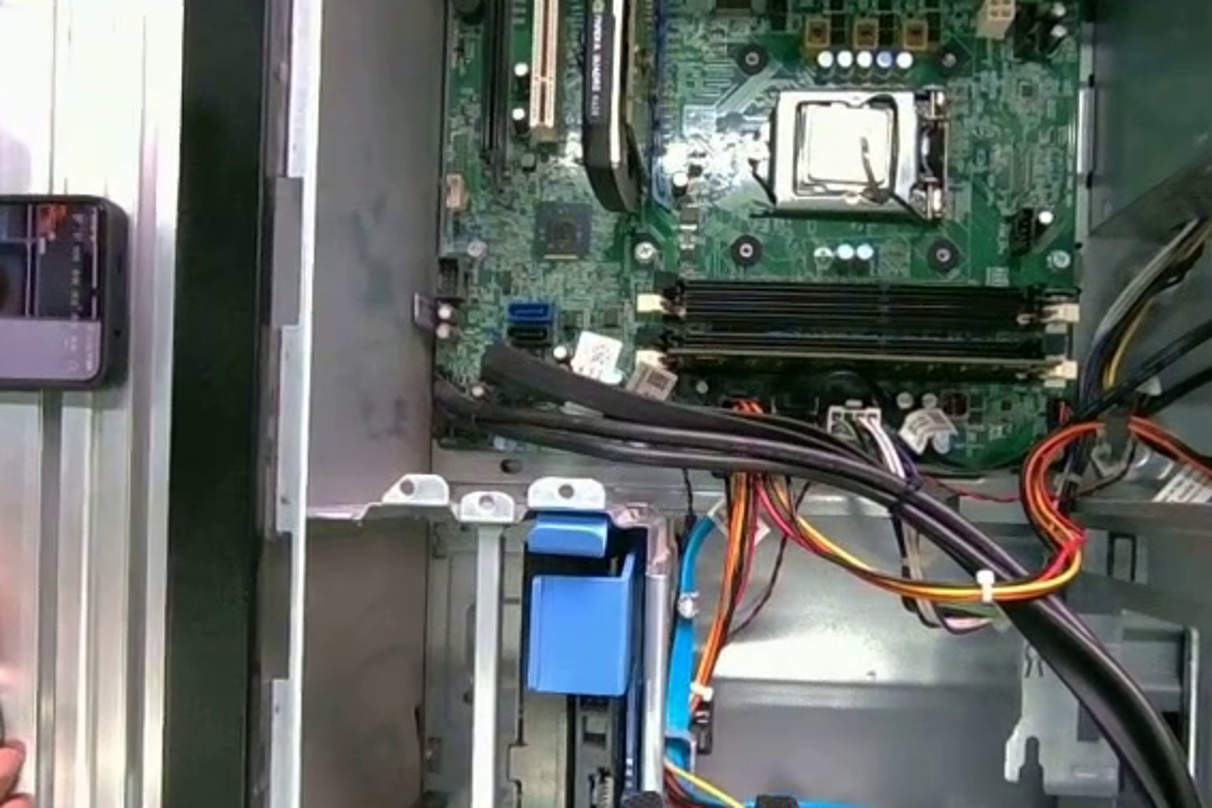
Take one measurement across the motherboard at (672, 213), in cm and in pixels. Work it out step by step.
Actual size ≈ 24.3 cm
Edges: (442, 209), (1075, 221)
Size in the image = √((1075 - 442)² + (221 - 209)²) = 633 px
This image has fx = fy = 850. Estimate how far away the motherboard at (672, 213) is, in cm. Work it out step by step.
Depth = focal length × actual size / size in the image = 850 × 24.3 / 633 = 32.6 cm
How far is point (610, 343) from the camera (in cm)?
25.8
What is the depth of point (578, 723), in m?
0.19
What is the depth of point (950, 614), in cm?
29.3
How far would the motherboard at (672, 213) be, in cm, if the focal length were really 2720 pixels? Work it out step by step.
Depth = focal length × actual size / size in the image = 2720 × 24.3 / 633 = 104.4 cm
